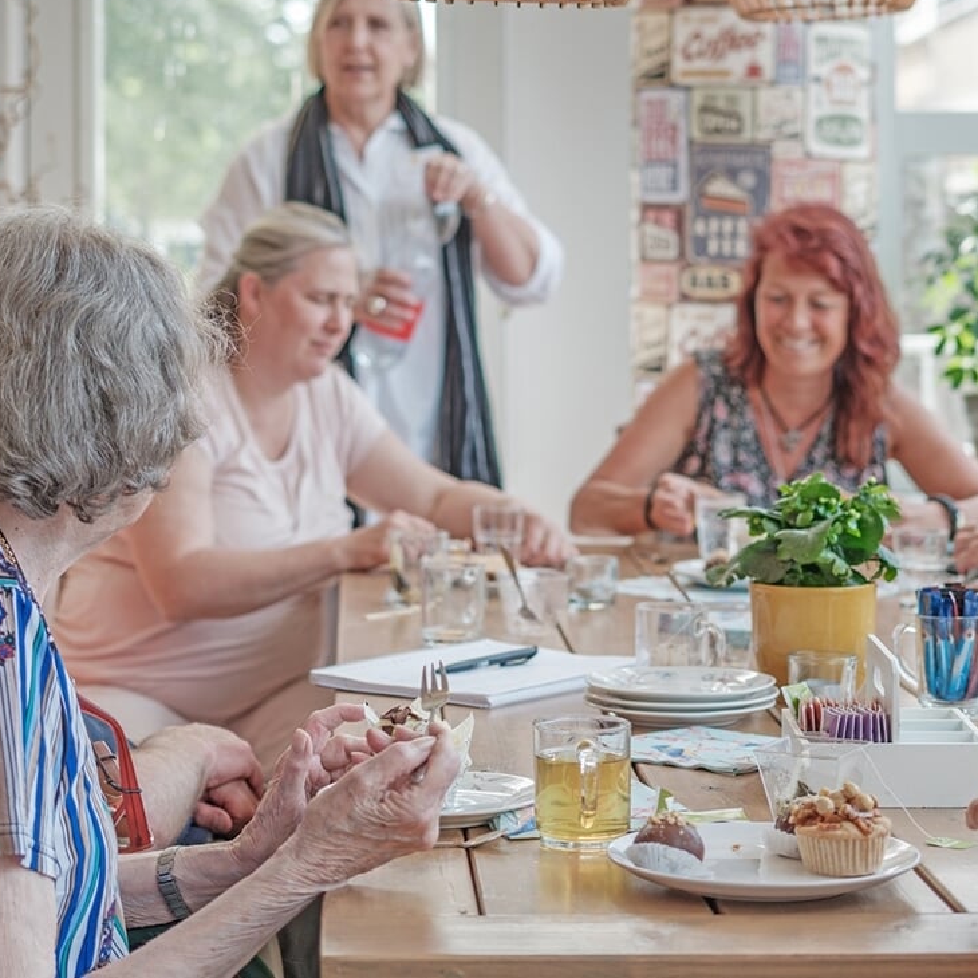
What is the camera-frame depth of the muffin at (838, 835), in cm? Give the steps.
Edges: (787, 822), (888, 822)
Real size across the line of sight ≈ 7.2 cm
Size in pixels = 888 − 787 = 101 px
Focal length ≈ 2220 px
Distance from the camera = focal length × real size / size in pixels = 2220 × 7.2 / 101 = 158.3 cm
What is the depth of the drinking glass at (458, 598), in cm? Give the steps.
Edges: (454, 553), (454, 643)
Real size across the line of sight ≈ 10.5 cm
Size in pixels = 643 − 553 = 90 px
Distance from the camera = focal length × real size / size in pixels = 2220 × 10.5 / 90 = 259.0 cm
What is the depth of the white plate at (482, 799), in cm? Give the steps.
Edges: (441, 803), (535, 790)
Real size across the line of sight ≈ 7.7 cm
Size in pixels = √((535 − 441)² + (803 − 790)²) = 95 px
Distance from the camera = focal length × real size / size in pixels = 2220 × 7.7 / 95 = 179.9 cm
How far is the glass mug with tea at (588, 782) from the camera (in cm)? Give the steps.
Edges: (581, 716), (581, 850)
Real size across the line of sight ≈ 10.3 cm
Size in pixels = 850 − 716 = 134 px
Distance from the camera = focal length × real size / size in pixels = 2220 × 10.3 / 134 = 170.6 cm
